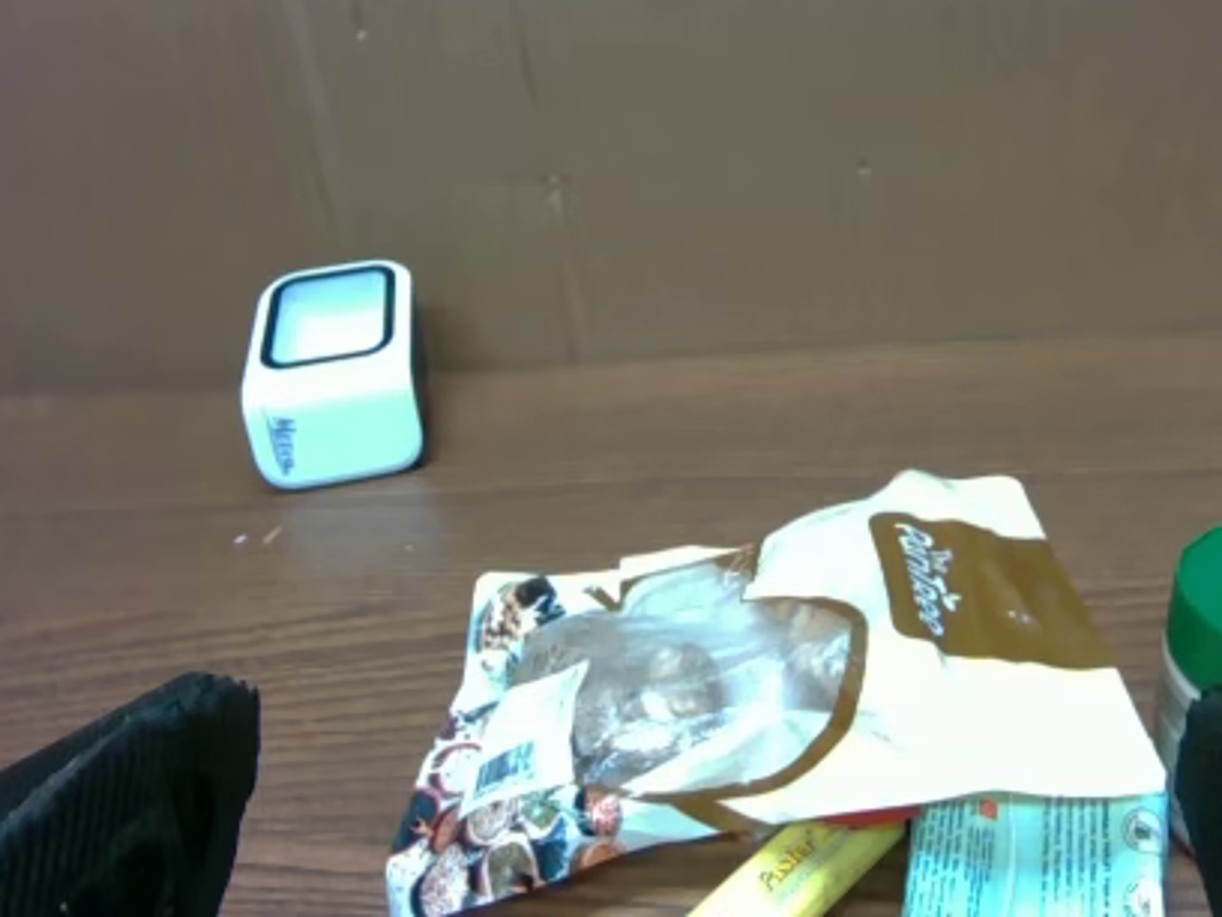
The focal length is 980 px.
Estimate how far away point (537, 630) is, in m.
0.37
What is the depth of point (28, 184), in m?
0.65
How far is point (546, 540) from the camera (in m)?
0.46
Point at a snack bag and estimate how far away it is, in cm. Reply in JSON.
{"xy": [858, 666], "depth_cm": 27.3}
